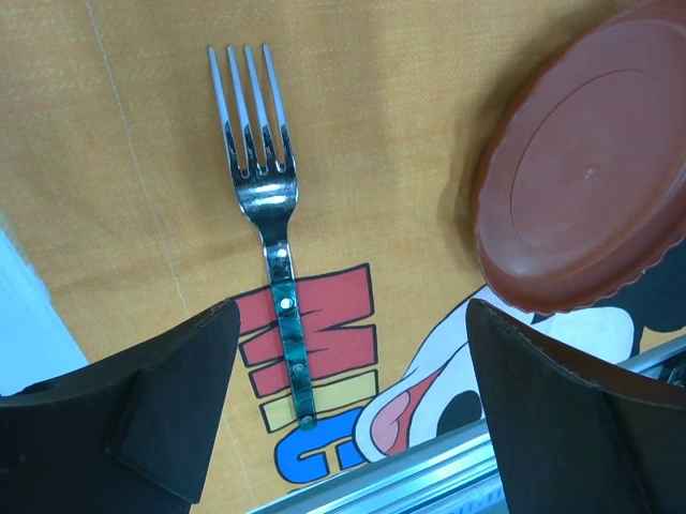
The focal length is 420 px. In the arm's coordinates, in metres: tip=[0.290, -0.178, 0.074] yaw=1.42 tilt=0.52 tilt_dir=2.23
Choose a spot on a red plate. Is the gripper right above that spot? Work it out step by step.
Red plate: pixel (584, 178)
Where the gripper would land: (307, 245)
Offset right in the image ≈ 0.162 m
Offset up in the image ≈ 0.012 m
Image right, in the arm's axes = (cos(yaw), sin(yaw)) = (cos(1.42), sin(1.42)) = (0.150, 0.989)
Image up, in the arm's axes = (-sin(yaw), cos(yaw)) = (-0.989, 0.150)
Move = offset right * image right + offset up * image up = 0.162 * (0.150, 0.989) + 0.012 * (-0.989, 0.150) = (0.012, 0.162) m
Target = tip + move = (0.290, -0.178) + (0.012, 0.162) = (0.302, -0.016) m
Length of the move = sqrt(0.012^2 + 0.162^2) = 0.162 m
Lined up (within 0.02 m)? 0.162 >= 0.02, so no
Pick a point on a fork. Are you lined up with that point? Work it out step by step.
Fork: pixel (273, 247)
Where the gripper would land: (307, 245)
Offset right in the image ≈ -0.017 m
Offset up in the image ≈ 0.004 m
Image right, in the arm's axes = (cos(yaw), sin(yaw)) = (cos(1.42), sin(1.42)) = (0.150, 0.989)
Image up, in the arm's axes = (-sin(yaw), cos(yaw)) = (-0.989, 0.150)
Move = offset right * image right + offset up * image up = -0.017 * (0.150, 0.989) + 0.004 * (-0.989, 0.150) = (-0.007, -0.016) m
Target = tip + move = (0.290, -0.178) + (-0.007, -0.016) = (0.283, -0.194) m
Length of the move = sqrt((-0.007)^2 + (-0.016)^2) = 0.017 m
Lined up (within 0.02 m)? 0.017 < 0.02, so yes
